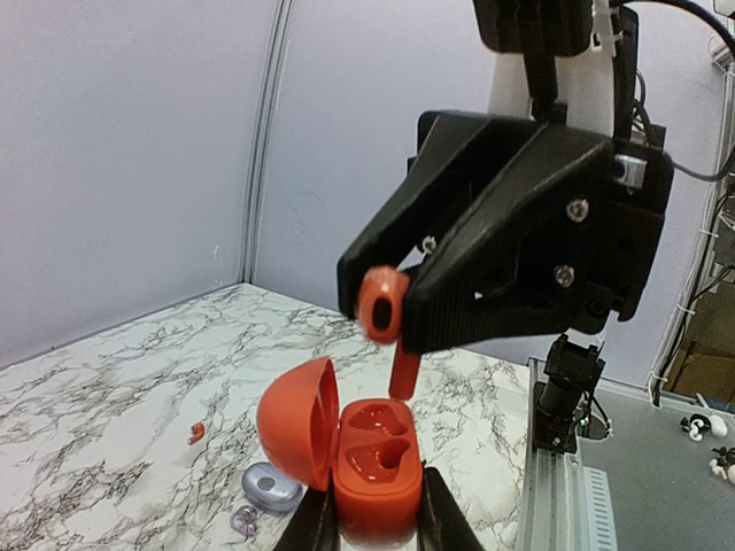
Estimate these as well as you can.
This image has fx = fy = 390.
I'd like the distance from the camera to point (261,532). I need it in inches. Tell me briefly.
Point (261,532) is at a depth of 11.9 inches.

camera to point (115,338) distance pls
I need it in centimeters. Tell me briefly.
Point (115,338) appears at a camera distance of 56.7 centimeters.

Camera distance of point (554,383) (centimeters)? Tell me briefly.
The camera is separated from point (554,383) by 53.9 centimeters.

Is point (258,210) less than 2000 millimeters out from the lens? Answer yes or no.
yes

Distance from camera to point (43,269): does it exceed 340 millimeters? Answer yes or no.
yes

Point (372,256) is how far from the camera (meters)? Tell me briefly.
Seen from the camera, point (372,256) lies at a depth of 0.087 meters.

